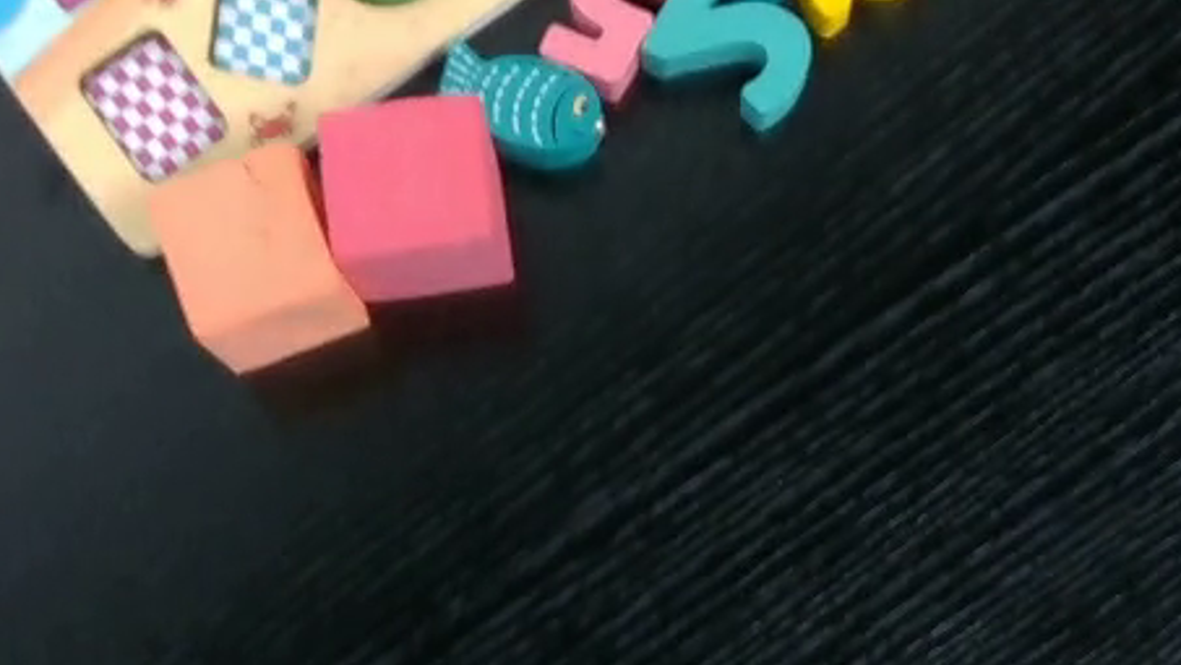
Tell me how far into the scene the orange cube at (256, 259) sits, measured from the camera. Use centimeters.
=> 35.5
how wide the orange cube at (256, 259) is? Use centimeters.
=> 3.4
